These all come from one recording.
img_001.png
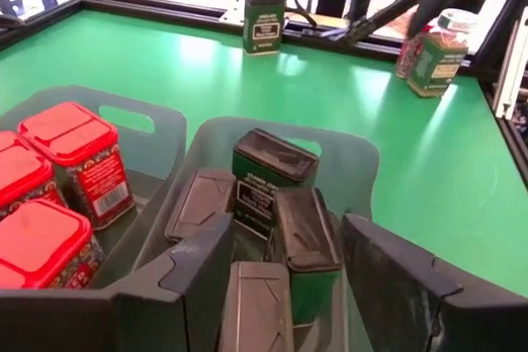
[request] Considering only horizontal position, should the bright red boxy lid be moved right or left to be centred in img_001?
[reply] right
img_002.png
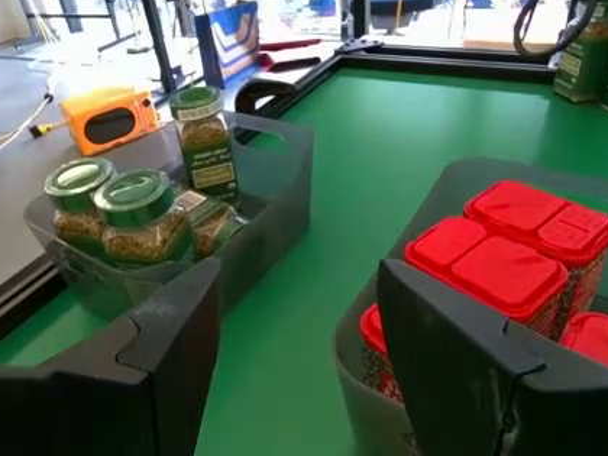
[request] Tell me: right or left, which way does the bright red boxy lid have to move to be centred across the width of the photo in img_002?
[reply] left
